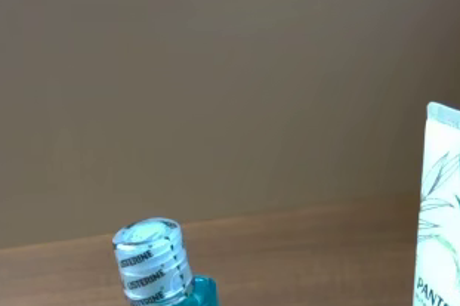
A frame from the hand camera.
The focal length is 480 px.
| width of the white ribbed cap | 0.029 m |
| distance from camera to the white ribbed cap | 0.206 m |
